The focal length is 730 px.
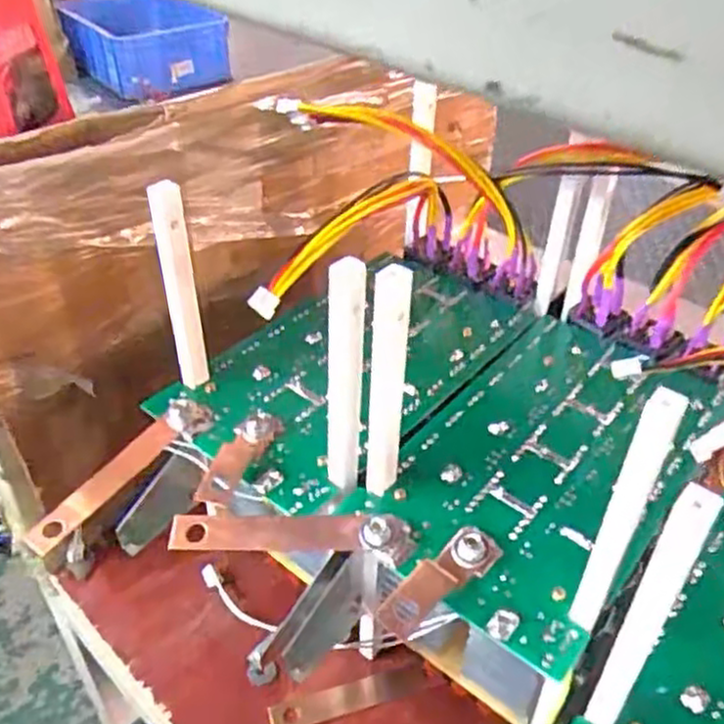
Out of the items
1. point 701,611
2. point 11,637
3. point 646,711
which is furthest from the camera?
point 11,637

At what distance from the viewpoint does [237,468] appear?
389 millimetres

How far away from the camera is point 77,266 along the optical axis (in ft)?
1.429

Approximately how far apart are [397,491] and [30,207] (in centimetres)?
24.9

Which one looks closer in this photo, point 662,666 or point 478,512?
point 662,666

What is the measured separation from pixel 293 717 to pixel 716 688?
0.830ft

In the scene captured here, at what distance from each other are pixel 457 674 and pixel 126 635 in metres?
0.229

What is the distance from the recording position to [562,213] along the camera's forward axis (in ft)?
1.611

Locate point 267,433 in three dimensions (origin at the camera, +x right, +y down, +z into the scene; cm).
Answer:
(-5.3, 4.0, 40.9)

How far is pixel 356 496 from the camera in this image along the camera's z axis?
0.377m

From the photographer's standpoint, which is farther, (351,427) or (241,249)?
(241,249)

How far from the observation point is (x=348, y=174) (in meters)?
0.586

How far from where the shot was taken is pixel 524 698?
395 millimetres

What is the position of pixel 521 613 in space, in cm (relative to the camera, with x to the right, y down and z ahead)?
(7.1, 11.2, 32.6)

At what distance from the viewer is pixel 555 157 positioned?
17.70 inches

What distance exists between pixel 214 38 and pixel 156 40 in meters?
0.257

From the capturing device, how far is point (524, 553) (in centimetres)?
35.2

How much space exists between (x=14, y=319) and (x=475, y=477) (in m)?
0.271

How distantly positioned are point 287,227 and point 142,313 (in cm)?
13.4

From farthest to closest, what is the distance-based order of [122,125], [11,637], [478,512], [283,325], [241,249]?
[11,637]
[241,249]
[283,325]
[122,125]
[478,512]

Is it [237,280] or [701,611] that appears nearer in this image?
[701,611]

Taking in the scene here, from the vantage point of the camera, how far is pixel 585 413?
1.398ft

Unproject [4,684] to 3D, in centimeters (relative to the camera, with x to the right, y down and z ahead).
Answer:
(-46.0, 41.5, 94.3)
